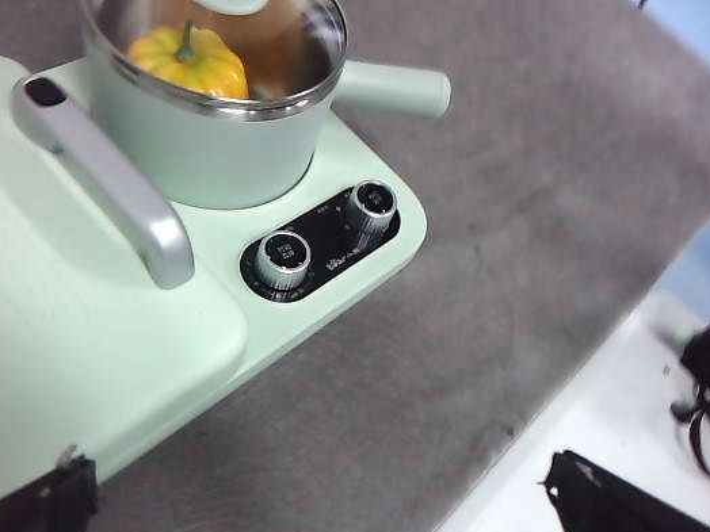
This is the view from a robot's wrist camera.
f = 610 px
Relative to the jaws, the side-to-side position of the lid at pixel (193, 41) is 3.3 in to the left.
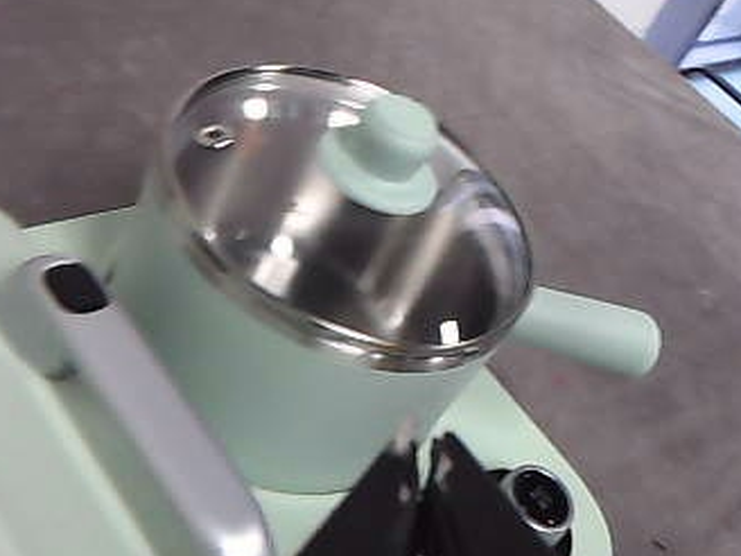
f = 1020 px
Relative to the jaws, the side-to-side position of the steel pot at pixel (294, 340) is 1.8 in to the left.
